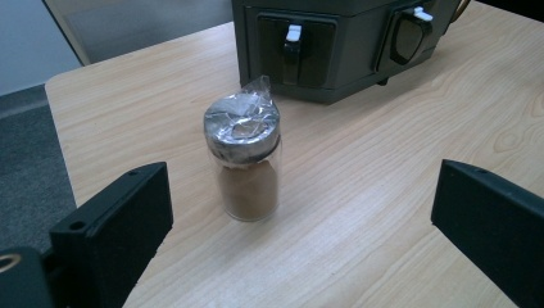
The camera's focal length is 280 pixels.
Pixel [422, 227] has a depth from the camera of 12.2 inches.
Between pixel [504, 281] and pixel [465, 222], the distance is 0.7 inches.
The photo places pixel [434, 108] at a depth of 17.9 inches.
